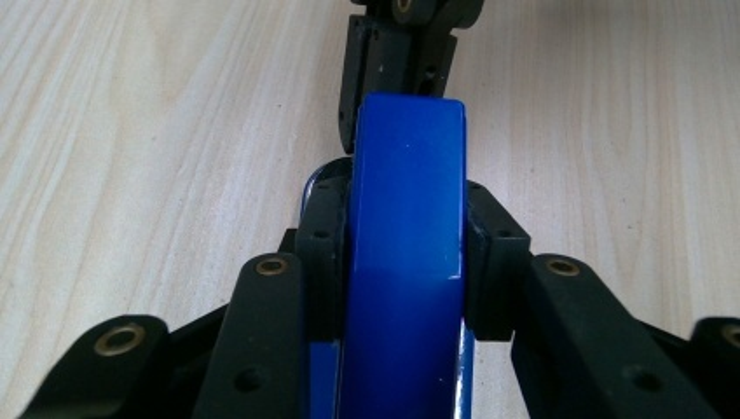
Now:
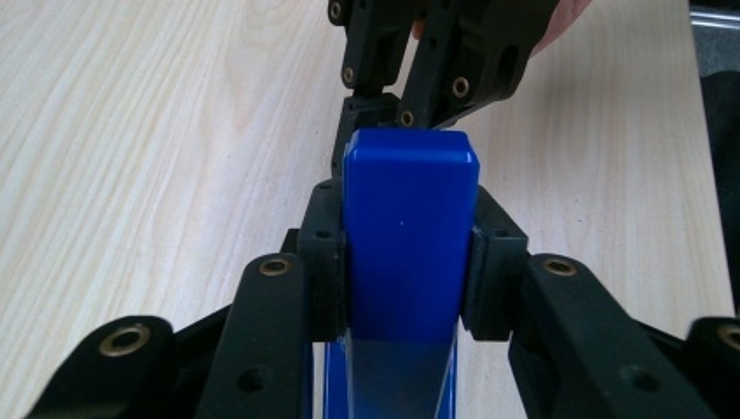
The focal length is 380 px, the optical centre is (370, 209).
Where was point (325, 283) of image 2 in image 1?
on the gripper
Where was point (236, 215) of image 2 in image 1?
[165, 224]
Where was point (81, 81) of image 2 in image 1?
out of view
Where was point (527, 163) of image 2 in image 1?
[560, 150]
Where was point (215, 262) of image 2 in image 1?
[134, 294]
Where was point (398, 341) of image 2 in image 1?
moved
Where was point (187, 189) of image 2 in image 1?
[91, 186]
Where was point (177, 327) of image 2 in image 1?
hidden
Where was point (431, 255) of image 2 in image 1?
moved
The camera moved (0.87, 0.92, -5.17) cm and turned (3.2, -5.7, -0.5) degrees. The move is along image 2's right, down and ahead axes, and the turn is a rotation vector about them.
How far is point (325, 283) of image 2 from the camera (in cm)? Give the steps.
Same point in image 1: it moves with the camera, so can't triangulate
Depth ≈ 7.5 cm
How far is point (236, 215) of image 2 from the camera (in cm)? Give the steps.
Same point in image 1: (165, 224)
Lens distortion: small
Without the rotation = (165, 224) rotated by (-3.2, 5.7, 0.5) degrees = (211, 243)
Disparity in y = 243 − 215 = 28 px
Pixels from centre = 243 − 209 = 34 px
Depth = (focal length × move down − pixels from centre × move ahead) / disparity = (380 × 0.92 − 34 × (-5.17)) / 28 = (349.6 − (-175.78)) / 28 = 525.38 / 28 = 18.8 cm
